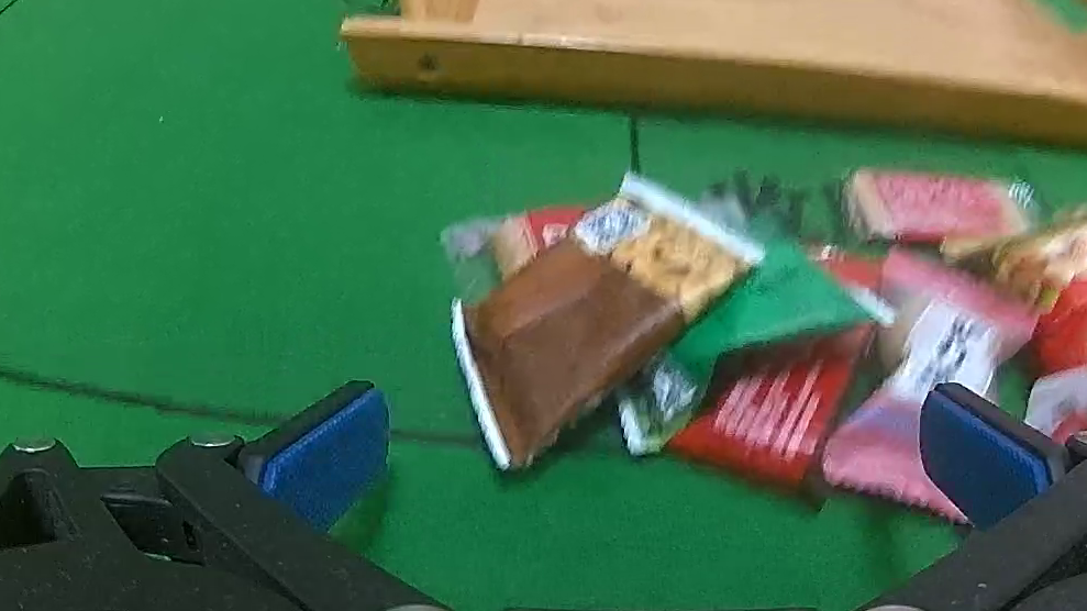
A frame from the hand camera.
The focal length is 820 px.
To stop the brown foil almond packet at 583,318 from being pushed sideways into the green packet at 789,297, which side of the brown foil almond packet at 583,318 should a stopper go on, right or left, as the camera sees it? Right
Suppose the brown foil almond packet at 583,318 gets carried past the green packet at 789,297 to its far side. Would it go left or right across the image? Right
